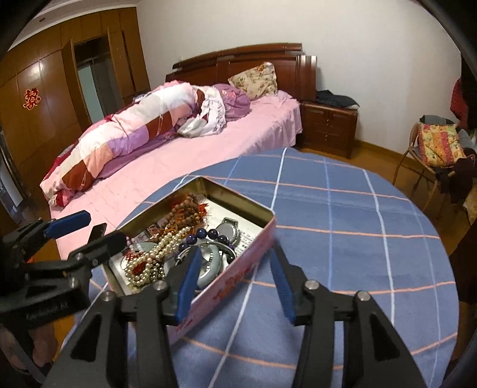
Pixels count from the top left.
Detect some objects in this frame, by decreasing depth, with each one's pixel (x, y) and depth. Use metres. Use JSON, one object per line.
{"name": "floral pillow", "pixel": [257, 81], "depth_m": 1.397}
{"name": "brown wooden nightstand", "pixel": [331, 130], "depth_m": 1.372}
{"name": "wooden bed", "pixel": [295, 70], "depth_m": 1.308}
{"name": "silver wristwatch", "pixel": [228, 227], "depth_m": 0.240}
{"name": "dark blue bead bracelet", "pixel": [191, 239], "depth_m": 0.213}
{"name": "grey bangle", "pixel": [213, 266], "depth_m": 0.198}
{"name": "pearl bead necklace", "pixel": [153, 271], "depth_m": 0.197}

